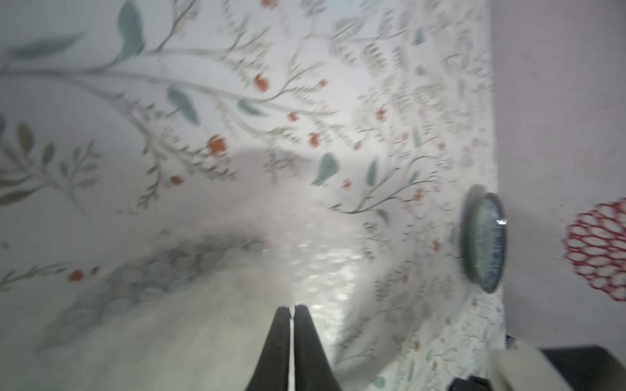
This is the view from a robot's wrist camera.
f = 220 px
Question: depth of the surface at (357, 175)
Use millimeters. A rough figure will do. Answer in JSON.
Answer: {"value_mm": 197}

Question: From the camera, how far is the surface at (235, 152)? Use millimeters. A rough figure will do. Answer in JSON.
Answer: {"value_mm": 136}

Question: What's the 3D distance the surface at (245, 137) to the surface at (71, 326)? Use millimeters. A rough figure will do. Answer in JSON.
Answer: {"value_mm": 118}

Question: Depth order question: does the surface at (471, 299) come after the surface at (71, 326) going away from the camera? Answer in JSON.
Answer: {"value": true}

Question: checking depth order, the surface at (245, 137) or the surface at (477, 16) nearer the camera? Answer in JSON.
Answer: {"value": "surface at (245, 137)"}

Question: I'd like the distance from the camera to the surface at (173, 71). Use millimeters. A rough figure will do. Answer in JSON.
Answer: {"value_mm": 119}

